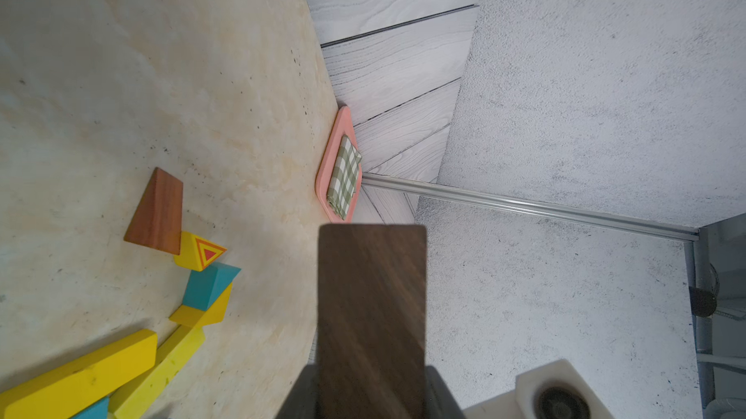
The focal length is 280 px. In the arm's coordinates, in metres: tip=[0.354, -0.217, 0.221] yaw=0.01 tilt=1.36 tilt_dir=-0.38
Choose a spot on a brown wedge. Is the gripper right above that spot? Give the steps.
Brown wedge: pixel (371, 317)
Going straight down, the gripper lands: left of the picture
Offset right in the picture ≈ 0.008 m
Offset up in the picture ≈ 0.026 m
Picture right, in the arm's axes = (cos(yaw), sin(yaw)) = (cos(0.01), sin(0.01)) = (1.000, 0.010)
Picture up, in the arm's axes = (-sin(yaw), cos(yaw)) = (-0.010, 1.000)
Move = offset right × picture right + offset up × picture up = 0.008 × (1.000, 0.010) + 0.026 × (-0.010, 1.000) = (0.008, 0.026) m
Goal = tip + move = (0.354, -0.217) + (0.008, 0.026) = (0.362, -0.191) m
Length of the move = √(0.008² + 0.026²) = 0.027 m
Lined up (within 0.02 m)? 0.027 ≥ 0.02, so no
